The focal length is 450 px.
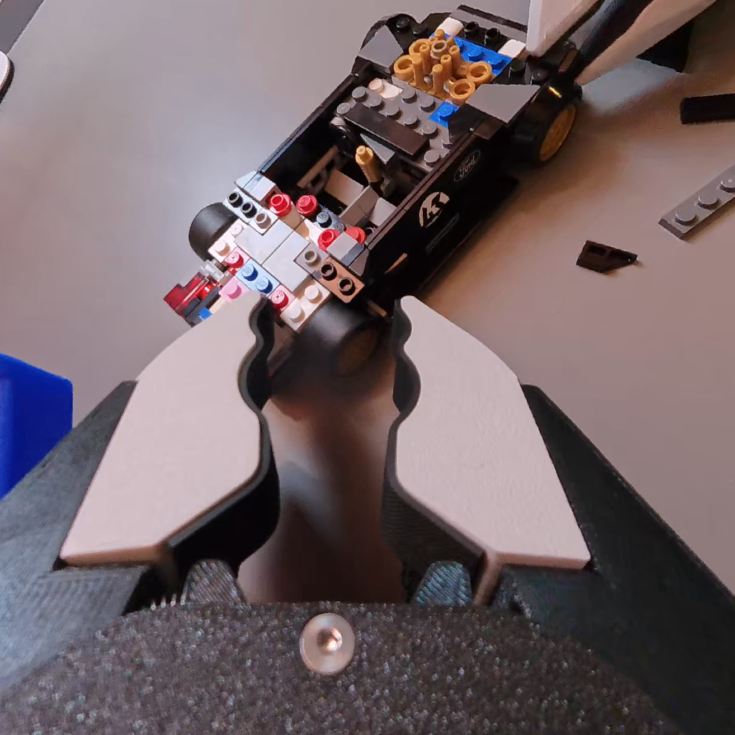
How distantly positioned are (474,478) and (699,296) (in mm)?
105

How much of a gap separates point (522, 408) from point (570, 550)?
1.15 inches

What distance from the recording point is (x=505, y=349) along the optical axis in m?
0.143

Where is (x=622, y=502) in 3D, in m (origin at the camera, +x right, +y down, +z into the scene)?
(0.039, 0.020, 0.075)

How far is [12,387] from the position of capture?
0.399ft

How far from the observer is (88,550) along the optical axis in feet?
0.200

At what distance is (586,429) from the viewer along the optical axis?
5.22 inches

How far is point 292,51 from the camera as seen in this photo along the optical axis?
0.666 ft

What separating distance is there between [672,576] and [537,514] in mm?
17

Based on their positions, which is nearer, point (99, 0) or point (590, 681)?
point (590, 681)

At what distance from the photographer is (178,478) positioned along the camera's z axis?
71 millimetres

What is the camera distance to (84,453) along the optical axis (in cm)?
7.4

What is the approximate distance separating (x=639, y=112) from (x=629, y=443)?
0.113 metres

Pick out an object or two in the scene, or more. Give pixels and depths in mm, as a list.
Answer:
- lego car (392, 168): 145 mm
- grey four-stud plate (714, 197): 137 mm
- worktop (147, 87): 221 mm
- small black slope (606, 255): 142 mm

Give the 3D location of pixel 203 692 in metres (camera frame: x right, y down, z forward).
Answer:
(-0.017, 0.032, 0.047)

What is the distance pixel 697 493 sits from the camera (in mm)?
123

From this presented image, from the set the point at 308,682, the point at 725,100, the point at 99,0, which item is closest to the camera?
the point at 308,682

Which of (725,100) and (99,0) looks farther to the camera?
(99,0)
